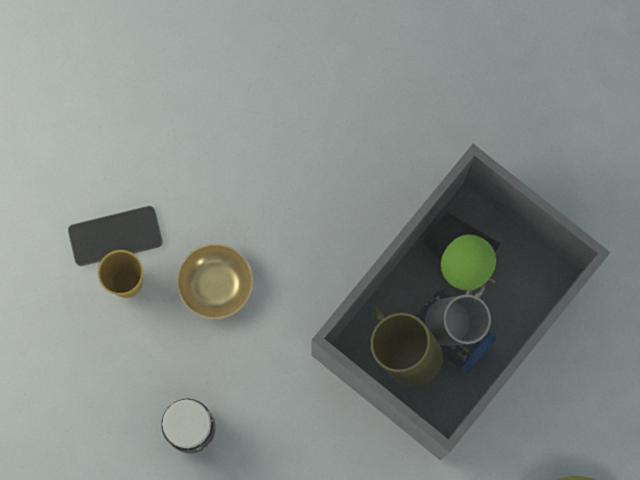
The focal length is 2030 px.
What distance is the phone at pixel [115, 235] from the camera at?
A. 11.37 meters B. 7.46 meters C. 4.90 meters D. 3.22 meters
D. 3.22 meters

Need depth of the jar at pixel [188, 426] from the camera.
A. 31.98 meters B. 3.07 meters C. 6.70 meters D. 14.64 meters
B. 3.07 meters

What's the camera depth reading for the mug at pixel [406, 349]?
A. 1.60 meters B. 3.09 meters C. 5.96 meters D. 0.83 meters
B. 3.09 meters

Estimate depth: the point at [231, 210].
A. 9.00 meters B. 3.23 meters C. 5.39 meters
B. 3.23 meters

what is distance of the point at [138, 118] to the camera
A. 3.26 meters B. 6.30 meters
A. 3.26 meters

